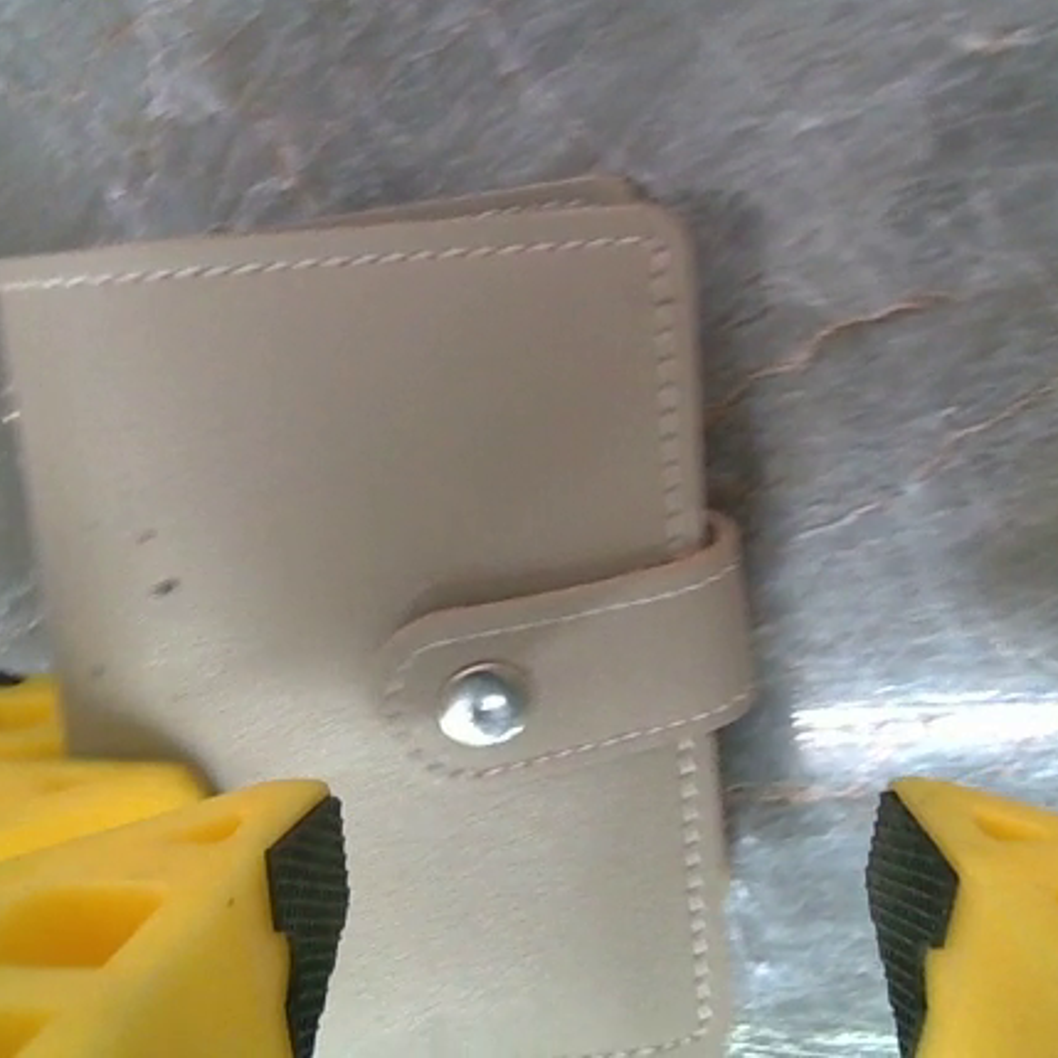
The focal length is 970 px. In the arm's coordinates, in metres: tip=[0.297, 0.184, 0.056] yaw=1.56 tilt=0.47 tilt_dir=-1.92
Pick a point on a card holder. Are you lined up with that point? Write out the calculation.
Card holder: pixel (344, 440)
Where the gripper would land: (684, 711)
Error right in the picture ≈ -0.036 m
Error up in the picture ≈ 0.032 m
Picture right, in the arm's axes = (cos(yaw), sin(yaw)) = (cos(1.56), sin(1.56)) = (0.011, 1.000)
Picture up, in the arm's axes = (-sin(yaw), cos(yaw)) = (-1.000, 0.011)
Move = error right × picture right + error up × picture up = -0.036 × (0.011, 1.000) + 0.032 × (-1.000, 0.011) = (-0.032, -0.036) m
New position = tip + move = (0.297, 0.184) + (-0.032, -0.036) = (0.265, 0.148) m
Distance to move = √((-0.032)² + (-0.036)²) = 0.048 m
Lined up (within 0.02 m)? 0.048 ≥ 0.02, so no
